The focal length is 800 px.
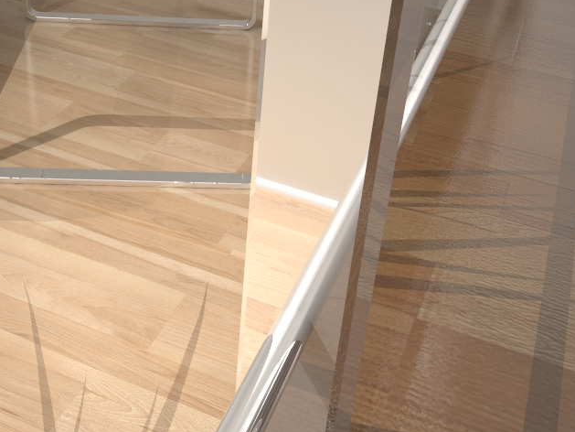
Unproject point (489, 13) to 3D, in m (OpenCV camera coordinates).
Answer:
(0.17, -0.17, 0.66)

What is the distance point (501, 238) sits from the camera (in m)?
0.44

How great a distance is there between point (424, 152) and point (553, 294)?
0.12m

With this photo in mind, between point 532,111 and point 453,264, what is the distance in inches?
7.0

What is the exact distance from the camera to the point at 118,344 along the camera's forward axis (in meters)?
0.95

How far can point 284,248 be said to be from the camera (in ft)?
0.67

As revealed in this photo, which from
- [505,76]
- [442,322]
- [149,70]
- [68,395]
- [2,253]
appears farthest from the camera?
[149,70]

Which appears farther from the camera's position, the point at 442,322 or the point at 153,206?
the point at 153,206

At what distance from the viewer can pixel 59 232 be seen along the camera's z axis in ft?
3.56

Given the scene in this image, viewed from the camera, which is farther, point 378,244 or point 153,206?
point 153,206

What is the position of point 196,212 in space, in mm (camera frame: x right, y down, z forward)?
(-126, -6, 1139)

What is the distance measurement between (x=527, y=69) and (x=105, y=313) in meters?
0.60

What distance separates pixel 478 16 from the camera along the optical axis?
0.66 meters

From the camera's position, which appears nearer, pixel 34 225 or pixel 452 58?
pixel 452 58

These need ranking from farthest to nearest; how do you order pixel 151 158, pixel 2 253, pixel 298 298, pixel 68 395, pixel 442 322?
pixel 151 158 → pixel 2 253 → pixel 68 395 → pixel 442 322 → pixel 298 298

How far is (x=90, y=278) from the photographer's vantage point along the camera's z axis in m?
1.03

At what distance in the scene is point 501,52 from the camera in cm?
61

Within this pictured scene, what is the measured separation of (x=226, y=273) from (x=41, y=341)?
236mm

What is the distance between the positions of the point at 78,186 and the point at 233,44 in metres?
0.52

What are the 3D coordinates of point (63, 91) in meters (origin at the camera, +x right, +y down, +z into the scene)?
(-0.38, -0.21, 1.35)

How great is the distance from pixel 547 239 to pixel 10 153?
3.14ft

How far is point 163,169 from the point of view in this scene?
1210mm

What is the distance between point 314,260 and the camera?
8.0 inches
